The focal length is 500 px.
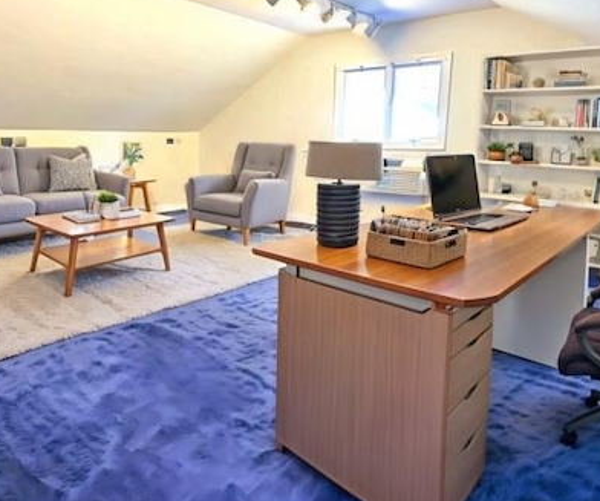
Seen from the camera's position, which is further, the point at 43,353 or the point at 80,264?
the point at 80,264

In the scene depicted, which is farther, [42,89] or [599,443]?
[42,89]

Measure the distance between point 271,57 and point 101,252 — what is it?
3.54m

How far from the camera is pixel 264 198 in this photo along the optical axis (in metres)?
5.29

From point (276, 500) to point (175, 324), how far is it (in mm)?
1664

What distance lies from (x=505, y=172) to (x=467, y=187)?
94.7 inches

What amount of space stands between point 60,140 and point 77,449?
15.5 feet

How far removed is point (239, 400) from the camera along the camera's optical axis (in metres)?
2.36

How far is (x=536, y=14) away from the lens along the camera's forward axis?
13.3 ft

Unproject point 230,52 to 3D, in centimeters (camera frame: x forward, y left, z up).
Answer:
(577, 82, 234)

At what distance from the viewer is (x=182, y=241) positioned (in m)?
5.27

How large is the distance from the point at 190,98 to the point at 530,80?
4.00 metres

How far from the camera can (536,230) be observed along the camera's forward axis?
7.78 feet

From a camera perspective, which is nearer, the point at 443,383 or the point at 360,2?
the point at 443,383

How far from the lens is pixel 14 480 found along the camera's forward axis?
1.81 m

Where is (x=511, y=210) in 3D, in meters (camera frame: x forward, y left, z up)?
(2.96, -1.25, 0.24)

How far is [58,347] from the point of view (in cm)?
284

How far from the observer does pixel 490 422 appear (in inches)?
87.6

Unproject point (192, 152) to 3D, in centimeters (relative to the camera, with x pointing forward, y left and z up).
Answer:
(730, 159, 146)

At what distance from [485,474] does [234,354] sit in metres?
1.41

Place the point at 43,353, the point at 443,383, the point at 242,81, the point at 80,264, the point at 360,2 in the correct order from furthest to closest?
the point at 242,81 > the point at 360,2 > the point at 80,264 > the point at 43,353 > the point at 443,383

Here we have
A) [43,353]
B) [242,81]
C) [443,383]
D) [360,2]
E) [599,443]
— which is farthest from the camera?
[242,81]

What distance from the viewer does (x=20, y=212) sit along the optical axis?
459cm
